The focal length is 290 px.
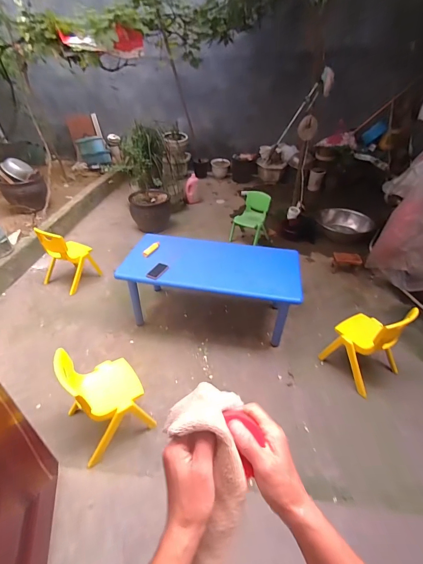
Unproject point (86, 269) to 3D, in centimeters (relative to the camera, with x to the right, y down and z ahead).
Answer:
(-99.3, -9.5, 232.1)

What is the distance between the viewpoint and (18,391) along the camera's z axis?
5.334 ft

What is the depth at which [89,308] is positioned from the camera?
7.041ft

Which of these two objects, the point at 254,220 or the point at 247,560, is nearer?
the point at 247,560

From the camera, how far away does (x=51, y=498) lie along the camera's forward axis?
3.729ft

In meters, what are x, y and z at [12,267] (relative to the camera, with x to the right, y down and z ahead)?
(-1.621, -0.122, 2.383)

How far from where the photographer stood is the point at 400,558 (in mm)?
1098

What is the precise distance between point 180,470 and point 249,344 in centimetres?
166.9

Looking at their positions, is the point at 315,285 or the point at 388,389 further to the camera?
the point at 315,285

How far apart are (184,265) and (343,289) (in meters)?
1.37

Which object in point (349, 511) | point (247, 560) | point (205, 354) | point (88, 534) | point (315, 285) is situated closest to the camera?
point (247, 560)

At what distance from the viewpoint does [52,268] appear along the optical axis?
7.974 feet

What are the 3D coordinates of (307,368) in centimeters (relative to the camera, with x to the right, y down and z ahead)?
(58.9, 52.9, 179.2)

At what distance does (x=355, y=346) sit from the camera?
1.64 metres

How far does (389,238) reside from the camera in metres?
2.36

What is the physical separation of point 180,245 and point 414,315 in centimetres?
143.8

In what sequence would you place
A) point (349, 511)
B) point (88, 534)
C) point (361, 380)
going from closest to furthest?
point (88, 534) → point (349, 511) → point (361, 380)

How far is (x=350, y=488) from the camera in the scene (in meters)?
1.29

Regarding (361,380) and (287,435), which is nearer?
(287,435)

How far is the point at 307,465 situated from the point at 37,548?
3.610 ft

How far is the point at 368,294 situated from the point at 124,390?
1953 mm

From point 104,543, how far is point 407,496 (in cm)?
129.2

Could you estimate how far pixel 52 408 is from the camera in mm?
1536
